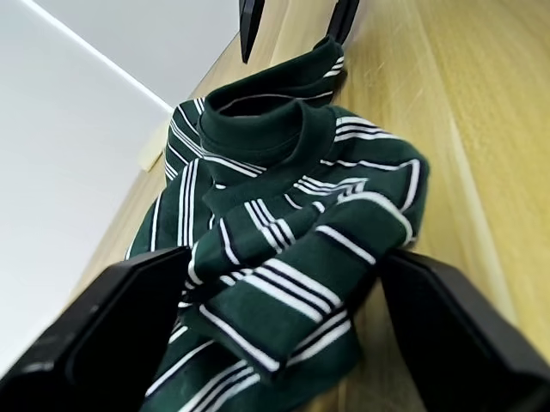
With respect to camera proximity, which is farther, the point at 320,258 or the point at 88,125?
the point at 88,125

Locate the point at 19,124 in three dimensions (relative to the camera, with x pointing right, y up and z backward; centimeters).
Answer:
(-59.8, 22.7, -59.0)

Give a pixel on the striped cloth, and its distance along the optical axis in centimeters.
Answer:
[292, 223], 11.6 centimeters

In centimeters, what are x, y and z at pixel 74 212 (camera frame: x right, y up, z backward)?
(-49.3, 2.6, -62.9)

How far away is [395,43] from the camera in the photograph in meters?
0.18

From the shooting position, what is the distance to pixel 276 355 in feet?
0.26

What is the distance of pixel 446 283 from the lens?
61 millimetres

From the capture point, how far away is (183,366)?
10.6 centimetres

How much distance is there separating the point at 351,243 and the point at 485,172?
0.201 feet

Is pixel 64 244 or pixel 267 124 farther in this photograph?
pixel 64 244

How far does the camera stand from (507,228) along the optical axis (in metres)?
0.09

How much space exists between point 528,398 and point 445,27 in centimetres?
19.1

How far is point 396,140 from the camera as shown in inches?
4.75

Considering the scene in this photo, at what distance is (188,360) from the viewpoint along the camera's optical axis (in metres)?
0.11

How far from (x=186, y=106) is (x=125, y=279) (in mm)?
196

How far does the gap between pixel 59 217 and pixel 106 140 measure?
0.26 meters

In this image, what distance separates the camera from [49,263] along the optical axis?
56.6 centimetres

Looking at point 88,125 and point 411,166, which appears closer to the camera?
point 411,166
